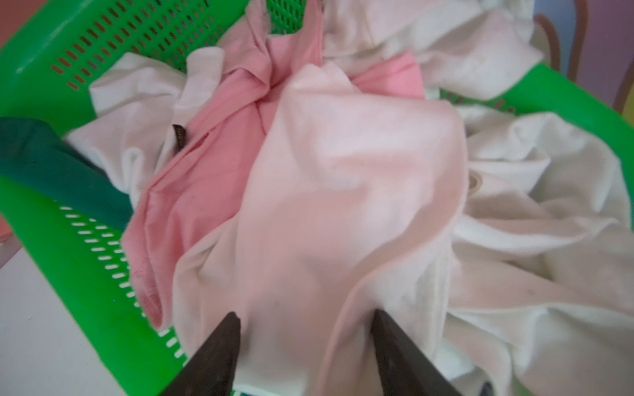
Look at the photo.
Input: Find the real distance, not the image one, between the point at (282, 54) and the bright green basket at (51, 240). Give it in millimetres. No need to be exact. Tell me briefly.
Output: That's roughly 196 mm.
Input: quick q: the bright green basket at (51, 240) farther from cam than the point at (390, 151)? Yes or no?
Output: yes
Input: I want to know how far the point at (282, 54) is from the camera. Give it in millimetres. No need to be exact. Tell me briefly.
Output: Around 189 mm.
Input: Which of the point at (201, 244) and the point at (202, 132) is at the greater distance from the camera? Tell me briefly.
Output: The point at (202, 132) is the farther one.
Input: Tell me the distance from the viewpoint to the point at (411, 203). Give it in millimetres. No need to be exact. Tell me briefly.
Output: Approximately 86 mm.
Input: What depth would a depth sensor at the camera report for the point at (465, 286), in millimetres? No need to be exact. Tell me briefly.
Output: Roughly 101 mm from the viewpoint.
